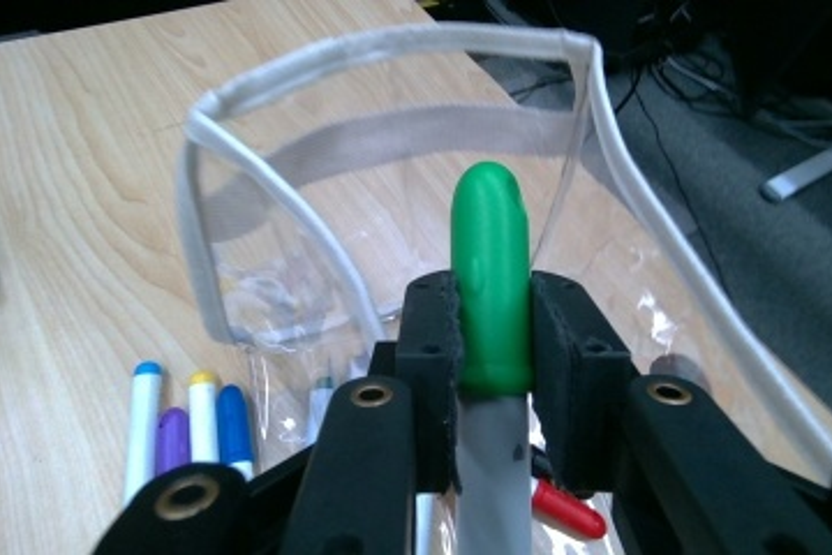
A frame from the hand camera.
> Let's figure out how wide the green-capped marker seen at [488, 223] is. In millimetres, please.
15
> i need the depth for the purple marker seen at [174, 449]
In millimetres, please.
271
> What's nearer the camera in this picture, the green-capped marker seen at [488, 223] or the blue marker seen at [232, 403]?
green-capped marker
